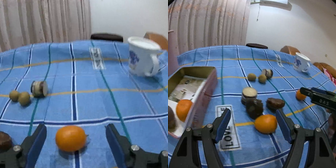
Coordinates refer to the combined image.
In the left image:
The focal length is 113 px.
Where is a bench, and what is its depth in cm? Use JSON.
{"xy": [133, 103], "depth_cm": 19.8}
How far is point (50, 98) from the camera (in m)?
0.23
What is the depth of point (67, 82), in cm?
26.9
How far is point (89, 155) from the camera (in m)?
0.13
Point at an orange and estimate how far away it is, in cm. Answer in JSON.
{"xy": [70, 140], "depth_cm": 12.7}
